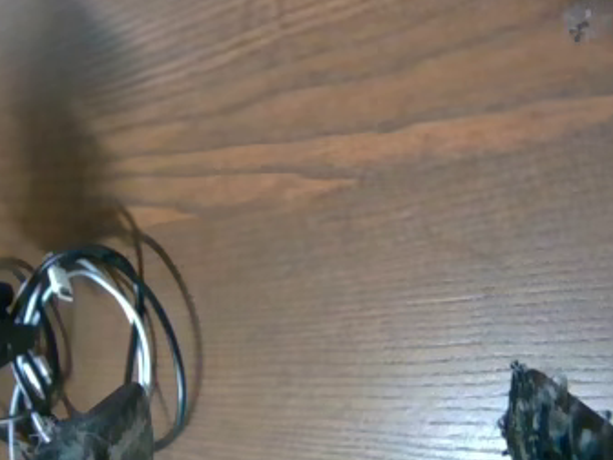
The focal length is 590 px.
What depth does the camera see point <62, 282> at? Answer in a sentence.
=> The depth at point <62, 282> is 37.9 cm.
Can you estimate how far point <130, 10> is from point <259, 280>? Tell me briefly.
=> Straight-line distance, point <259, 280> to point <130, 10>: 18.4 cm.
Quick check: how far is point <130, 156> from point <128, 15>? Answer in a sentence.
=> The straight-line distance between point <130, 156> and point <128, 15> is 8.5 cm.
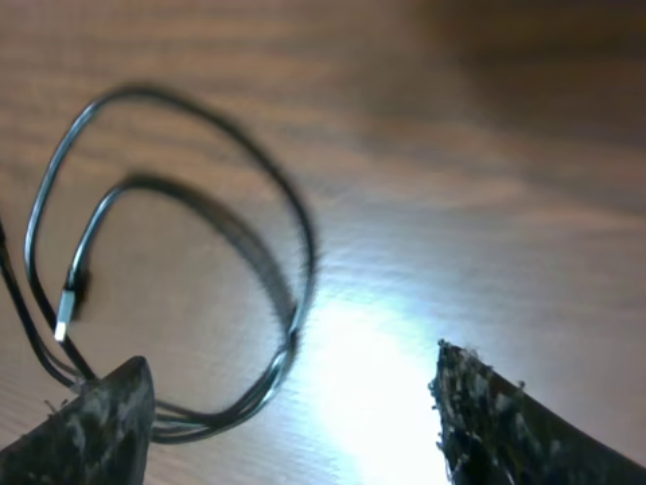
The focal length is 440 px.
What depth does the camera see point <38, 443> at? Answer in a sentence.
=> The depth at point <38, 443> is 6.1 cm.
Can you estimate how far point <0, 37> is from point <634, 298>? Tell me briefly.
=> Straight-line distance, point <634, 298> to point <0, 37>: 29.3 cm.
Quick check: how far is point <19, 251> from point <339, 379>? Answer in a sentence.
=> The straight-line distance between point <19, 251> and point <339, 379> is 19.3 cm.
